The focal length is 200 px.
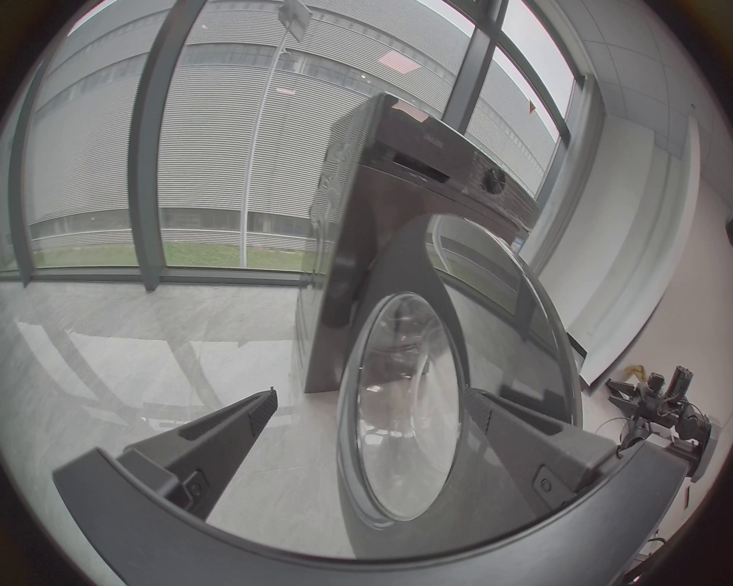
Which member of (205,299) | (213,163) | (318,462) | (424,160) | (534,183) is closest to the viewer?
(424,160)

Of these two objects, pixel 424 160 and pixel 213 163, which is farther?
pixel 213 163

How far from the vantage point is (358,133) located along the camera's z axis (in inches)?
10.33

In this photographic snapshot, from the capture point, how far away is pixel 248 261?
3.378 feet

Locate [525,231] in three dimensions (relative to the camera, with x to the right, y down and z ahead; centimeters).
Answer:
(48.7, -18.5, 48.8)

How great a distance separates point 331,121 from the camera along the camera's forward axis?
0.74 meters

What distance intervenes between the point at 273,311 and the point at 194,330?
38.1cm

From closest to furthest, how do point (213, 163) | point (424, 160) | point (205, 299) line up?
point (424, 160)
point (213, 163)
point (205, 299)

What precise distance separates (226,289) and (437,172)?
1101 mm

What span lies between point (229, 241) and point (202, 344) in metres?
0.56

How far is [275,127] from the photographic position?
679 mm

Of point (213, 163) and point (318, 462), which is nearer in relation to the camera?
point (318, 462)

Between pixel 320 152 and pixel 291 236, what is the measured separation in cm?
47.0

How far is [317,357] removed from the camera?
51.4cm

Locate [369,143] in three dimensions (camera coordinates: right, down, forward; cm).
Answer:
(0.6, -21.8, 24.7)

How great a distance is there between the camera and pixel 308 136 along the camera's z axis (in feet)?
2.49

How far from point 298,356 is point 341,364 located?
11.08 inches

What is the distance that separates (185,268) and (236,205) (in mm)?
484

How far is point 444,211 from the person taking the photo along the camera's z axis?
362mm

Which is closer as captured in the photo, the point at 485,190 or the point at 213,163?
the point at 485,190

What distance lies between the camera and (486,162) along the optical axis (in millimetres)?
320

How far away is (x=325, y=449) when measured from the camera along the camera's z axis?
507 millimetres

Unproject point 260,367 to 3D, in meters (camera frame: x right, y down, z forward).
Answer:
(-0.399, 0.285, 0.668)
